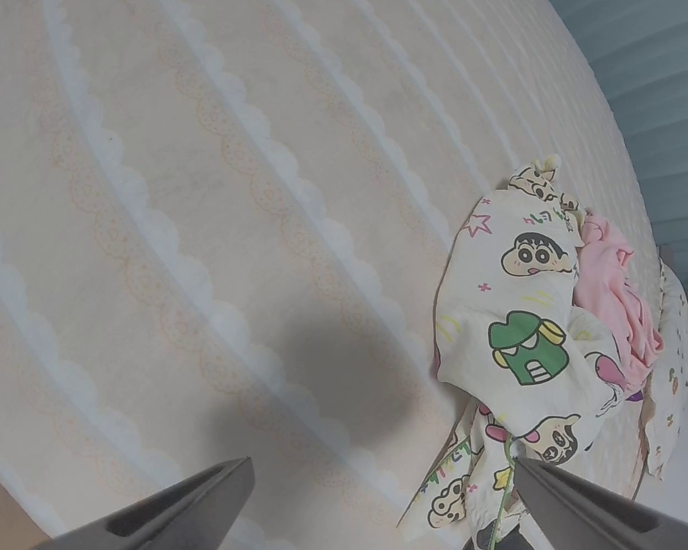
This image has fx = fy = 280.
measured depth of the point at [601, 390]: 112 millimetres
measured depth of the point at [589, 184]: 370 millimetres
measured depth of the point at [326, 522]: 134 millimetres
measured depth of the point at [226, 329]: 135 millimetres
measured depth of the point at [187, 103]: 142 millimetres
measured depth of the point at [592, 400]: 112 millimetres
